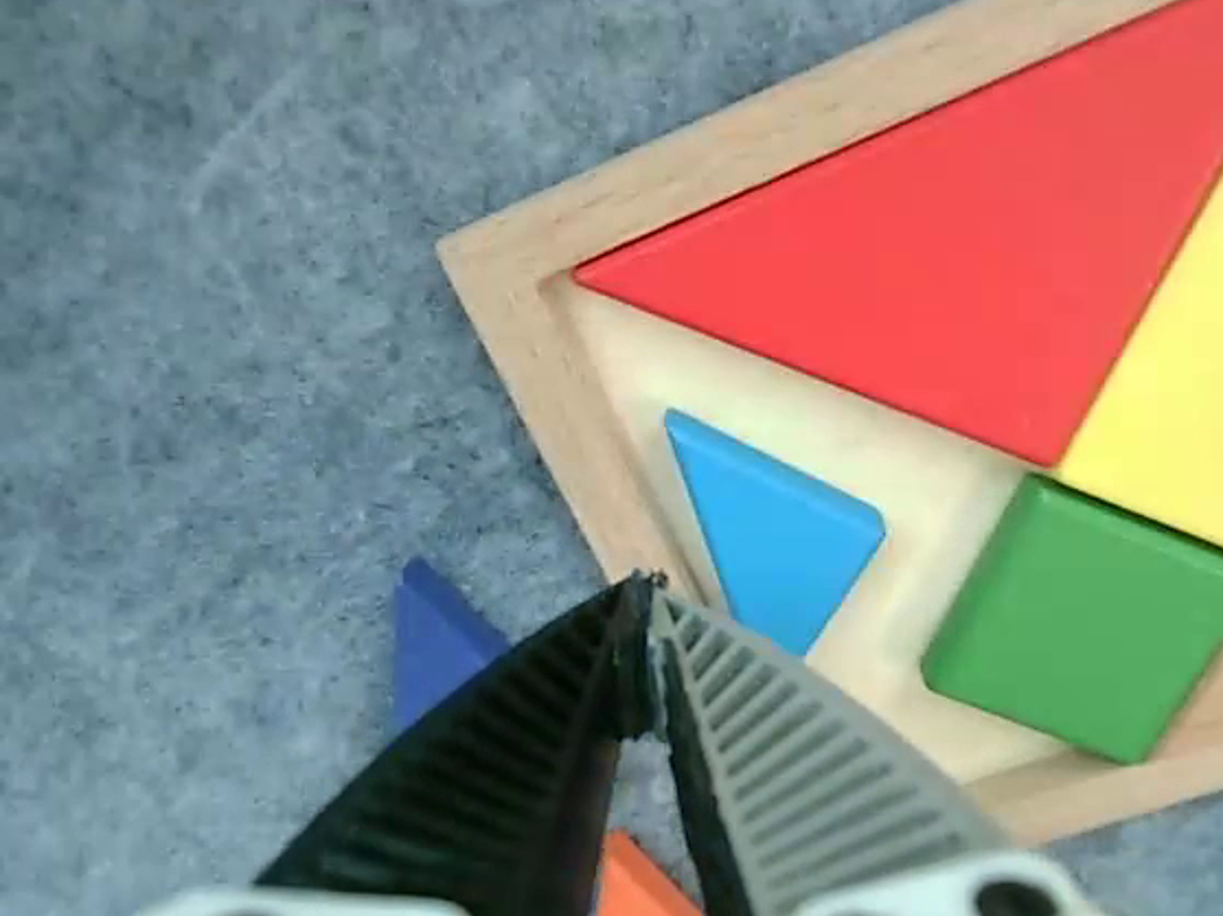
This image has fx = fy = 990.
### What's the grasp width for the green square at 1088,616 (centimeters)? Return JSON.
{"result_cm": 3.6}

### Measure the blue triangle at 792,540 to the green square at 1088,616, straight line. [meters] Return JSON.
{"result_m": 0.043}

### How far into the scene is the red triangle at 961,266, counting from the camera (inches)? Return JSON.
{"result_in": 4.9}

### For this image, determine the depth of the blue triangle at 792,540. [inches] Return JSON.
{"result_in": 5.5}

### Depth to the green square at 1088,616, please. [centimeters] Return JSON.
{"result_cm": 14.0}

